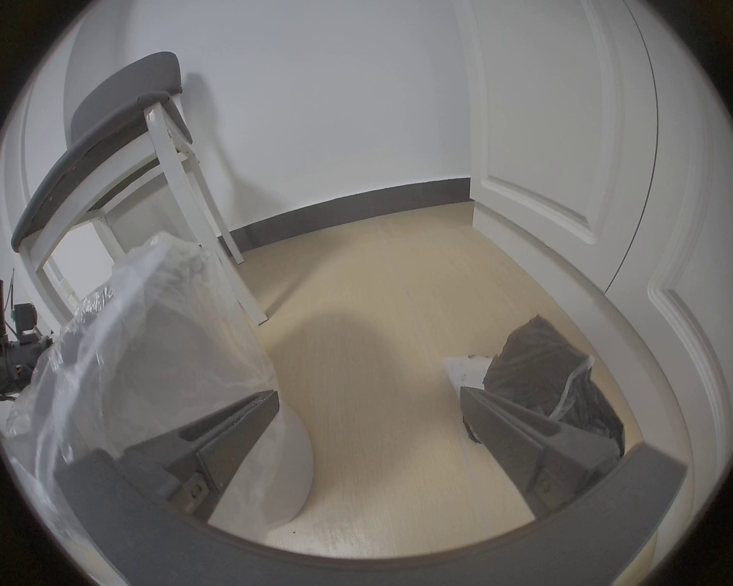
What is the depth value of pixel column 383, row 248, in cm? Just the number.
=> 49.9
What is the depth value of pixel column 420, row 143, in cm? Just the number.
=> 52.7
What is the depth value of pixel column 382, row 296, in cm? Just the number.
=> 37.0
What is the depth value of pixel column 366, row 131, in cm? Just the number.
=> 49.3
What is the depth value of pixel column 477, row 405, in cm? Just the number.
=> 7.4
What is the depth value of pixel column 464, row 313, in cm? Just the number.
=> 30.4
